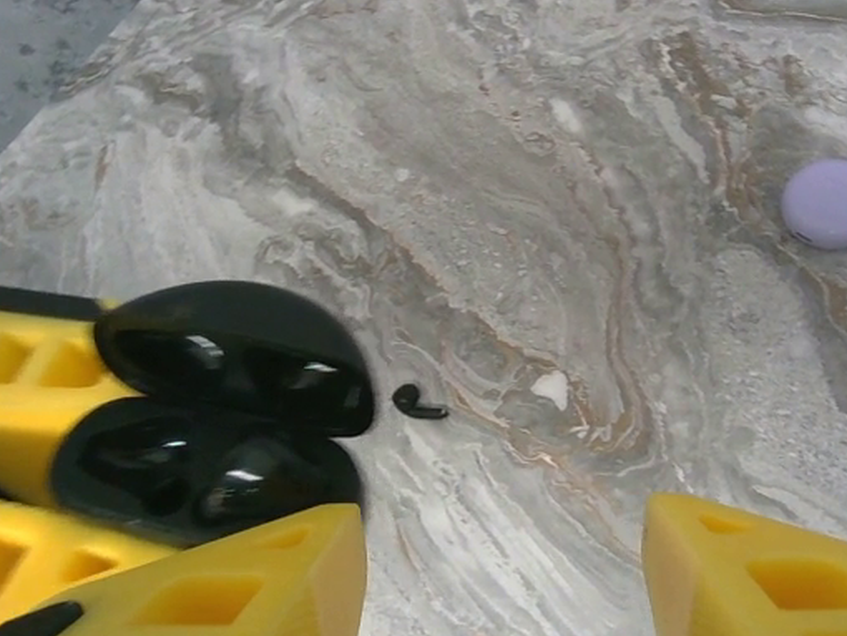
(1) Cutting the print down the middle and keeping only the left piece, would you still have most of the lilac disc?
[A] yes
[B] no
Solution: [B]
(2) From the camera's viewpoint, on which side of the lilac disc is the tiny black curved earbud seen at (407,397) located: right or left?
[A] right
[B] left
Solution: [B]
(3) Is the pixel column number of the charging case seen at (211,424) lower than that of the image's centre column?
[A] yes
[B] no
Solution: [A]
